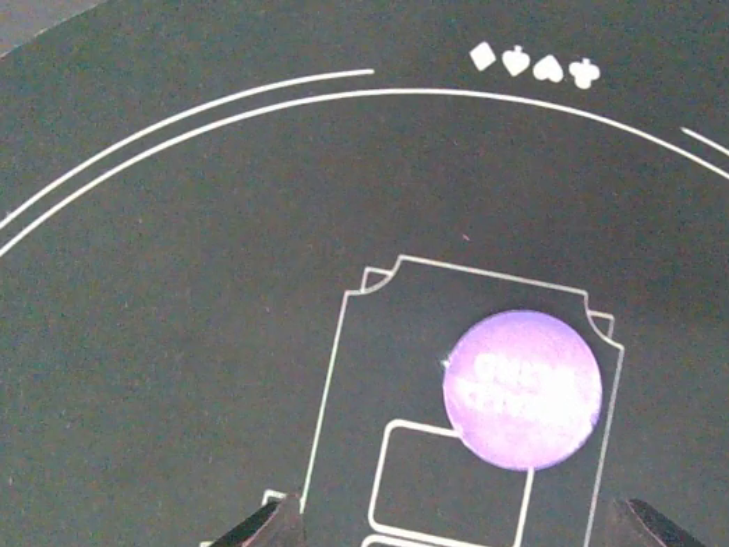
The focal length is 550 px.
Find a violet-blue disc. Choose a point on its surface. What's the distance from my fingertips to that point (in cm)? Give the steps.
Where the fingertips would meet: at (456, 526), depth: about 9.6 cm
Violet-blue disc: at (523, 387), depth: about 16.1 cm
Forward = object depth - fingertip depth = 16.1 - 9.6 = 6.5 cm
Right of the fingertips: about 2.2 cm
Down from the fingertips: about -1.8 cm
Total distance = sqrt(forward^2 + right^2 + down^2) = sqrt(6.5^2 + 2.2^2 + (-1.8)^2) = 7.1 cm
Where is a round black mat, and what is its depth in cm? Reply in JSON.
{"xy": [169, 279], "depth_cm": 16.9}
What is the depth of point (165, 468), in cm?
16.7
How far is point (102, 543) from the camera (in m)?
0.166
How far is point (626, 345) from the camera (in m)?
0.165
